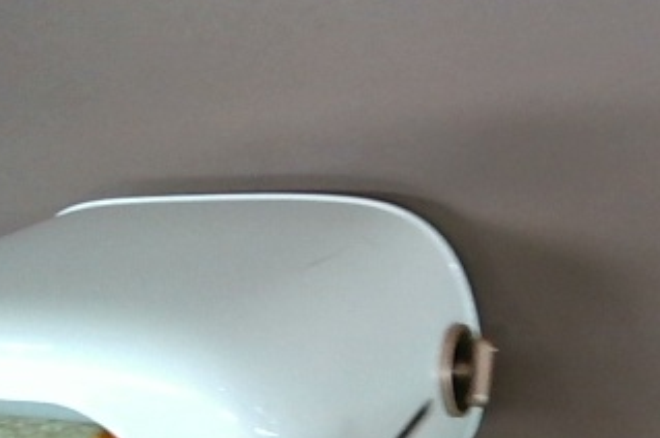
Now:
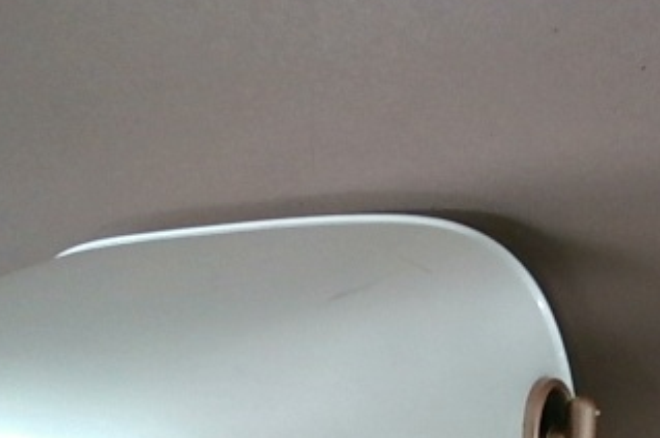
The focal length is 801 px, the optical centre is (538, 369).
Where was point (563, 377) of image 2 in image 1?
[470, 321]
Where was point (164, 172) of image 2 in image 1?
[154, 145]
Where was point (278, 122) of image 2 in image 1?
[252, 114]
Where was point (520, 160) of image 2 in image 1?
[442, 158]
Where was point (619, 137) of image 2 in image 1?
[516, 147]
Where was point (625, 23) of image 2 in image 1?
[521, 66]
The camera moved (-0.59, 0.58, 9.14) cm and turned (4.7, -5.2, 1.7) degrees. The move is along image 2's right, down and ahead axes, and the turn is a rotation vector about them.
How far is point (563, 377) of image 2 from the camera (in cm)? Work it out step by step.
Same point in image 1: (470, 321)
Lens distortion: small
With the camera's turn undone = (470, 321) rotated by (-4.7, 5.2, -1.7) degrees = (543, 388)
Parallax in x = 543 - 563 = -20 px
Pixels from centre = 543 - 538 = 5 px
Depth = (focal length × move right - pixels from centre × move ahead) / parallax = (801 × (-0.59) - 5 × 9.14) / (-20) = (-472.59 - 45.7) / (-20) = -518.29 / (-20) = 25.9 cm
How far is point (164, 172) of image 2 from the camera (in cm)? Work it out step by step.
Same point in image 1: (154, 145)
Lens distortion: small
With the camera's turn undone = (154, 145) rotated by (-4.7, 5.2, -1.7) degrees = (241, 231)
Parallax in x = 241 - 164 = 77 px
Pixels from centre = 241 - 538 = -297 px
Depth = (focal length × move right - pixels from centre × move ahead) / parallax = (801 × (-0.59) - (-297) × 9.14) / 77 = (-472.59 - (-2714.58)) / 77 = 2241.99 / 77 = 29.1 cm
